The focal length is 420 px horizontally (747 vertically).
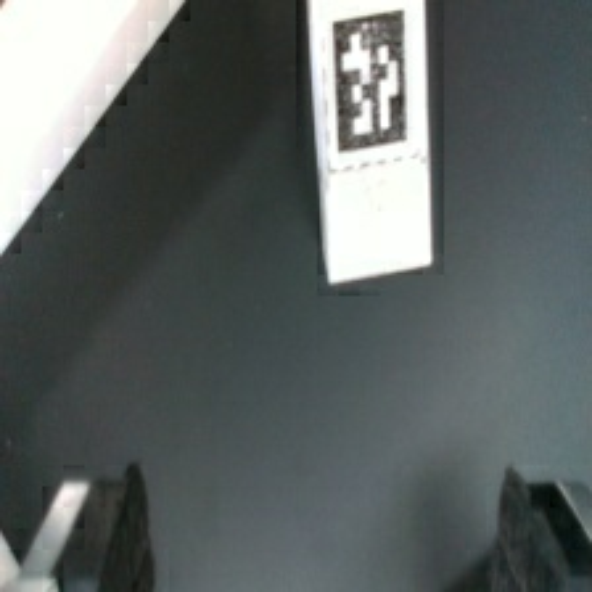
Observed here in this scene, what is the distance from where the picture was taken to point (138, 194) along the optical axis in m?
0.15

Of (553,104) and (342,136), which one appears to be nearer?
(342,136)

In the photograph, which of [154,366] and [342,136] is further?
[154,366]

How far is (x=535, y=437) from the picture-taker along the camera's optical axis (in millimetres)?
164

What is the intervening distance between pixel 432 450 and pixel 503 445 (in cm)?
2.8

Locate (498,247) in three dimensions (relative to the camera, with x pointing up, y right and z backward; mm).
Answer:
(9, 73, -154)

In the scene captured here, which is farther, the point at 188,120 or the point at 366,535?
the point at 366,535

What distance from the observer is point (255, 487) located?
165 millimetres

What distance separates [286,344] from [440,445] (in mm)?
64

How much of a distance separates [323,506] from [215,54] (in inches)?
4.11

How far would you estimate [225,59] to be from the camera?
0.475 ft

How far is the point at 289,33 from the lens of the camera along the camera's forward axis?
0.14m

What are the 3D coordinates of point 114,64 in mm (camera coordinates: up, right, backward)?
(44, -63, -143)

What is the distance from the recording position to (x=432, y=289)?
6.14 inches

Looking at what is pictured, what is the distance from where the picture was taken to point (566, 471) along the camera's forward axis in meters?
0.17

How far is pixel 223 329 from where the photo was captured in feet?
0.52

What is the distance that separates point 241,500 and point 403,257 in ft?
0.28

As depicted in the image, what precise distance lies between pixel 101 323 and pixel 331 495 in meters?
0.10

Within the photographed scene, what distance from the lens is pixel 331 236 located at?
0.421ft

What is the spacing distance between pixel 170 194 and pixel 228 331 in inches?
1.38

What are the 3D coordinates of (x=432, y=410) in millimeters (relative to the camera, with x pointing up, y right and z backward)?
(-26, 51, -162)
